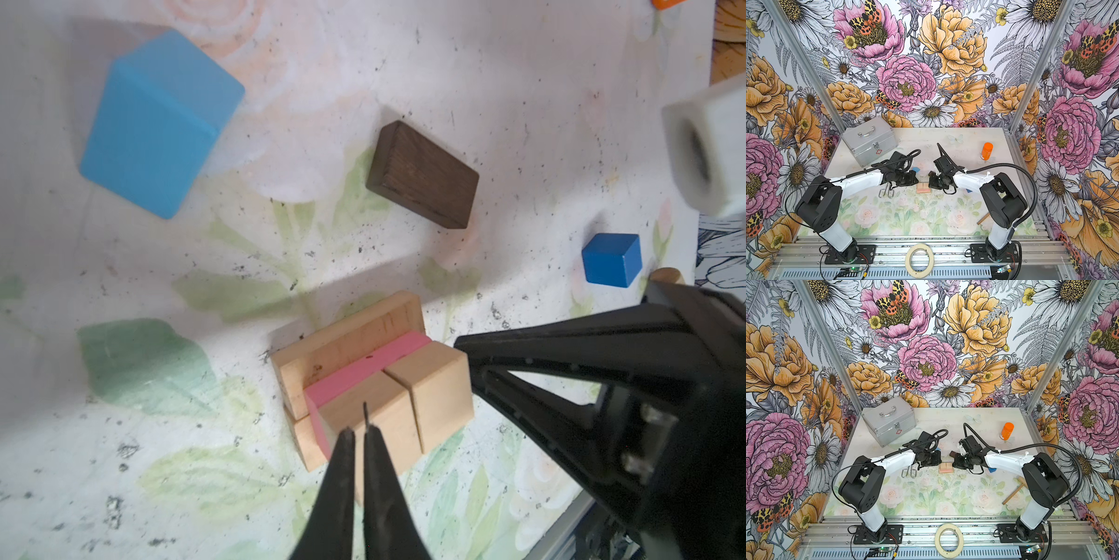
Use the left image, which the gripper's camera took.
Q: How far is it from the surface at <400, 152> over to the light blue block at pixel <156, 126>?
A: 0.093 metres
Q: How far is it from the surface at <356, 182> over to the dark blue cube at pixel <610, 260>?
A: 0.227 metres
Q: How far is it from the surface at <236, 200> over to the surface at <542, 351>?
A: 0.130 metres
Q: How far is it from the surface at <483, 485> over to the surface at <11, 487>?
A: 0.251 metres
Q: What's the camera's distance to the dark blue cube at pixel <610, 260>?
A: 0.257 metres
